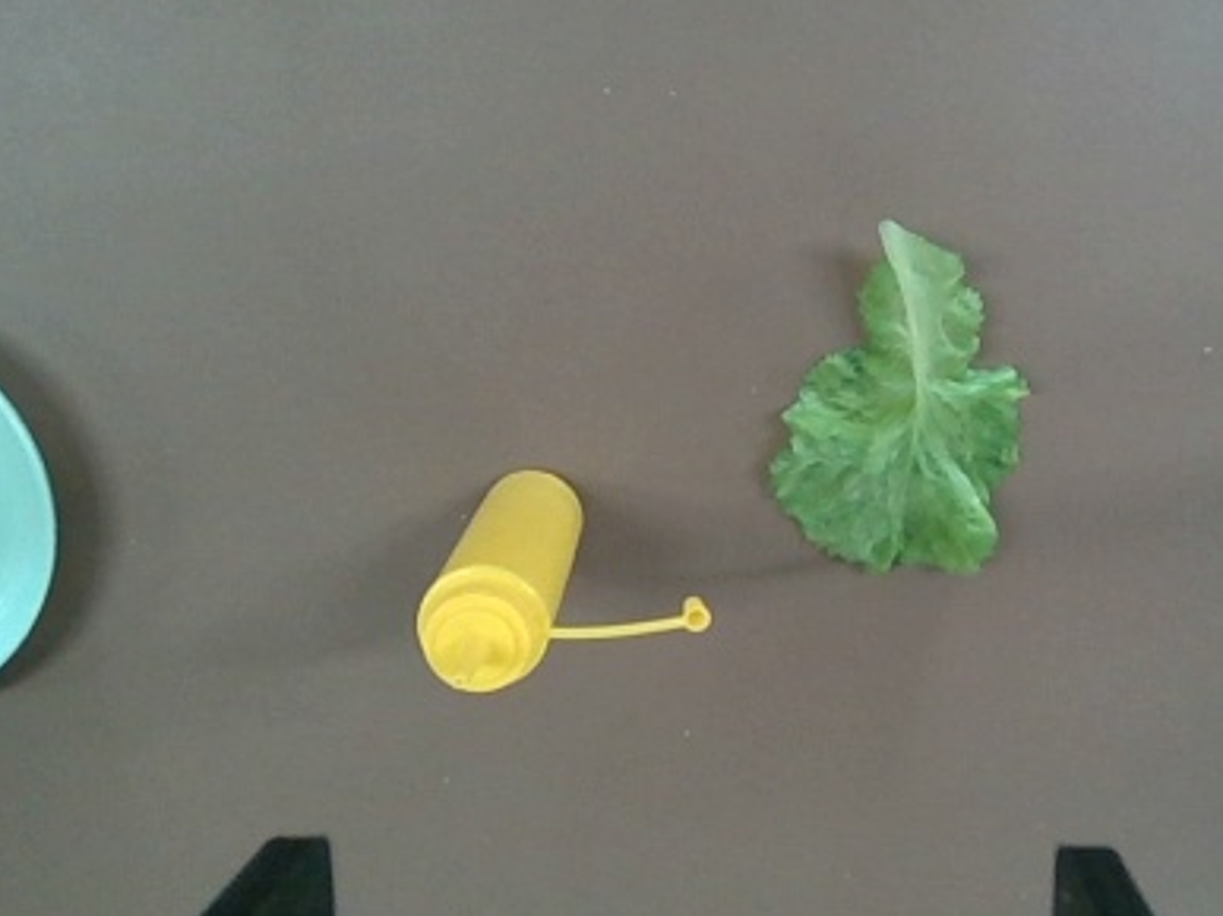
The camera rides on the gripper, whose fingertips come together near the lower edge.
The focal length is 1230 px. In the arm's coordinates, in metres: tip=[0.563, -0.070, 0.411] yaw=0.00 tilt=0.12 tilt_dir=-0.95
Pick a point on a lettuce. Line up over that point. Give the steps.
Lettuce: pixel (908, 424)
Where the gripper would land: (691, 370)
Gap right in the image ≈ 0.098 m
Gap up in the image ≈ -0.025 m
Image right, in the arm's axes = (cos(yaw), sin(yaw)) = (cos(0.00), sin(0.00)) = (1.000, 0.000)
Image up, in the arm's axes = (-sin(yaw), cos(yaw)) = (0.000, 1.000)
Move = gap right · image right + gap up · image up = 0.098 · (1.000, 0.000) + (-0.025) · (0.000, 1.000) = (0.098, -0.025) m
New position = tip + move = (0.563, -0.070) + (0.098, -0.025) = (0.661, -0.095) m
Length of the move = √(0.098² + (-0.025)²) = 0.101 m
Lined up before the move (within 0.02 m)? 0.101 ≥ 0.02, so no
